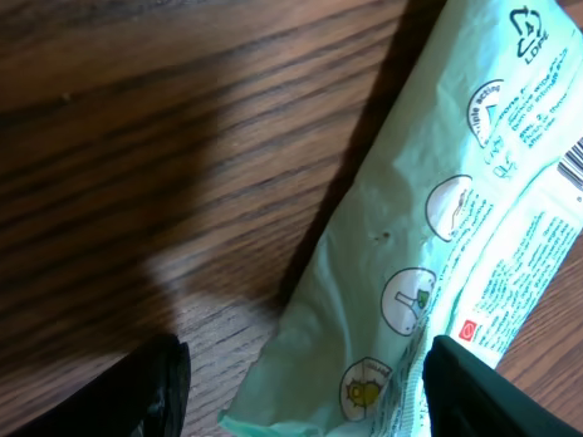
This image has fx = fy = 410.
**Question:** In a right-to-left scan of the image, is the barcode met after or before the midpoint?
[A] before [B] after
**Answer:** [A]

**Question:** If I nudge the barcode horizontally to decrease its separation from the gripper, does it move right or left?
[A] left [B] right
**Answer:** [A]

**Question:** Of the gripper's right or left sides in the wrist camera view, which one lacks the green packet at 503,142?
[A] left [B] right
**Answer:** [A]

**Question:** Panning which way, left or right, would carry the green packet at 503,142 out of view before it ever reaches the centre?
[A] right [B] left
**Answer:** [B]

